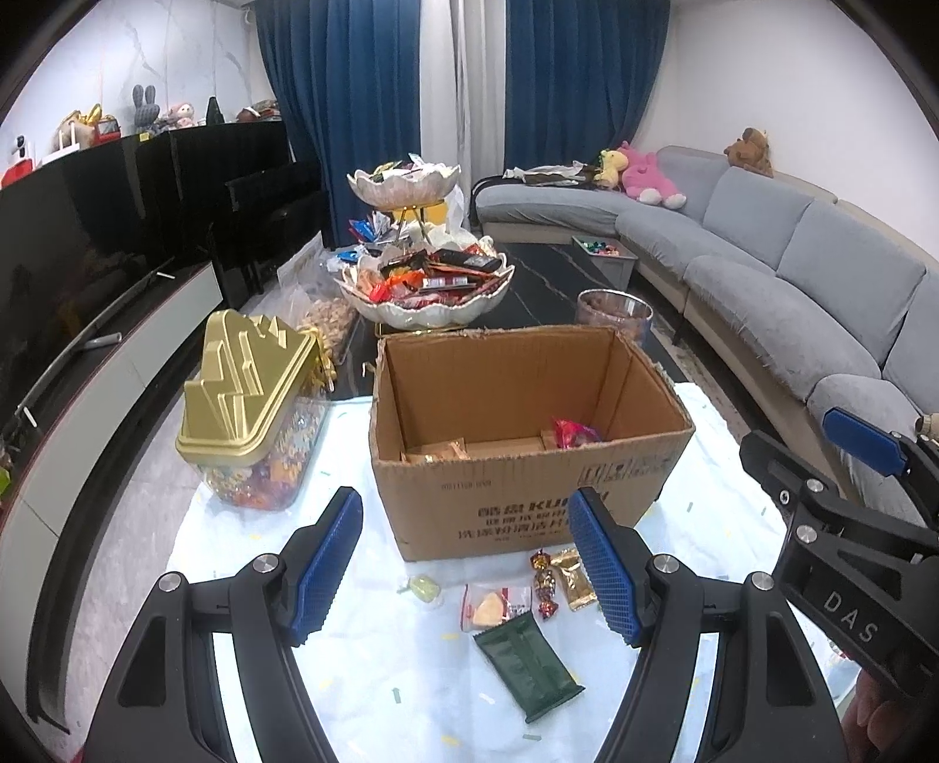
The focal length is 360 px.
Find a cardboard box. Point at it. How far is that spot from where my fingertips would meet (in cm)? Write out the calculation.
Where the fingertips would meet: pixel (464, 493), depth: about 13.1 cm
Cardboard box: pixel (493, 390), depth: about 36.5 cm
Forward = object depth - fingertip depth = 36.5 - 13.1 = 23.4 cm
Right of the fingertips: about 2.9 cm
Down from the fingertips: about -4.3 cm
Distance = sqrt(forward^2 + right^2 + down^2) = sqrt(23.4^2 + 2.9^2 + (-4.3)^2) = 24.0 cm
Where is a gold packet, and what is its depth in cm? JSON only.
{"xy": [578, 591], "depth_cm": 27.6}
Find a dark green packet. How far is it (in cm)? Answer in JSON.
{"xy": [526, 663], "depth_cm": 22.5}
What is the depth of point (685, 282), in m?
1.131
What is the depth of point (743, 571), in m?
0.261
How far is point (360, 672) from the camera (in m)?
0.225
